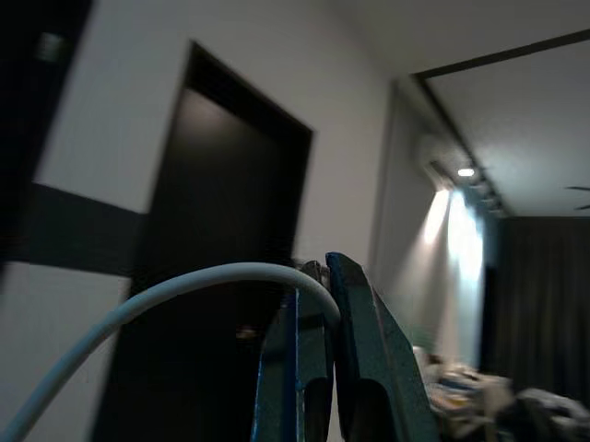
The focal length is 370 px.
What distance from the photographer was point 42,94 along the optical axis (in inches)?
33.98

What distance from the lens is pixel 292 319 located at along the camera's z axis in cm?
7.1

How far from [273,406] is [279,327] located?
0.53 inches

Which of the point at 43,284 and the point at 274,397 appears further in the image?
the point at 43,284

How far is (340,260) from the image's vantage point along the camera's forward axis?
9.1 centimetres

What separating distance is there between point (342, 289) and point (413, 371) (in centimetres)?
2.1

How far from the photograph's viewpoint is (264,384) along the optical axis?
2.53 inches

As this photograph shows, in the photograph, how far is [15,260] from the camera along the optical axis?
0.837 metres

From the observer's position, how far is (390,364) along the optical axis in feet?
0.218

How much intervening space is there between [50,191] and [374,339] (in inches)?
39.70

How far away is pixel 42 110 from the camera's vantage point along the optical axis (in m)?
0.863

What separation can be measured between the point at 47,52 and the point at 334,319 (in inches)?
41.64

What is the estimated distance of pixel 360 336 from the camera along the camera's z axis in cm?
7.2

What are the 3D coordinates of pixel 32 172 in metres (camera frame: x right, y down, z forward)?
(-0.603, -0.102, 0.858)

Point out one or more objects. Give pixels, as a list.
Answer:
- pale cable (174, 292)

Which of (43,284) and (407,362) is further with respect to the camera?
(43,284)

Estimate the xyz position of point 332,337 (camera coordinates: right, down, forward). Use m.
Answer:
(0.008, 0.025, 0.078)

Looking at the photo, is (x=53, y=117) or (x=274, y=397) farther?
(x=53, y=117)
